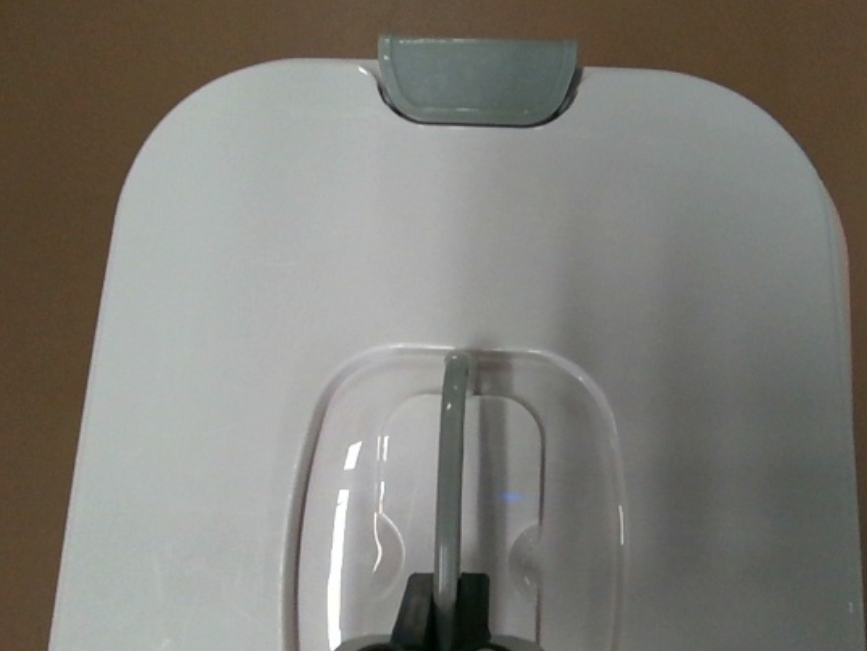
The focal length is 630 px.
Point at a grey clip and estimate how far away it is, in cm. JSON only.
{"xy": [507, 83], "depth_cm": 20.1}
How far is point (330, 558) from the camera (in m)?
0.19
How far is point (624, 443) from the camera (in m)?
0.19
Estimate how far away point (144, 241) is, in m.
0.20
